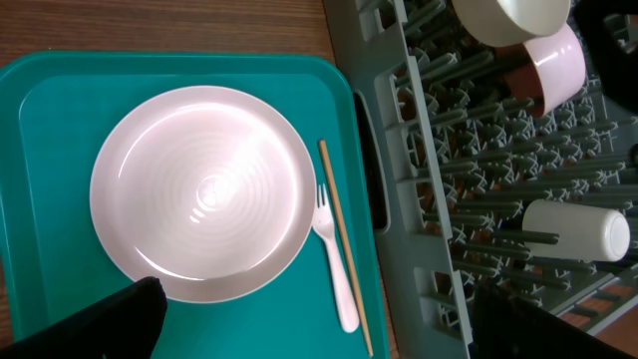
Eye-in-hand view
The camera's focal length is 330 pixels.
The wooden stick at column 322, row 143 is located 0.254m from the end effector's fingertips.
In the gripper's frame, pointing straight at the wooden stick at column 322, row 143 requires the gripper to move down.
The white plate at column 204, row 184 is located 0.222m from the end effector's fingertips.
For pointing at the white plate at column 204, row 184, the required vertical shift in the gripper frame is down.
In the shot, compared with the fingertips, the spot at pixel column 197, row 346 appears lower.
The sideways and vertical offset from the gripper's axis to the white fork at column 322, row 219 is 0.003m right and 0.109m down.
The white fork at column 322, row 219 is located 0.235m from the end effector's fingertips.
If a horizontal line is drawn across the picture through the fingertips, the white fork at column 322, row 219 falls above it.
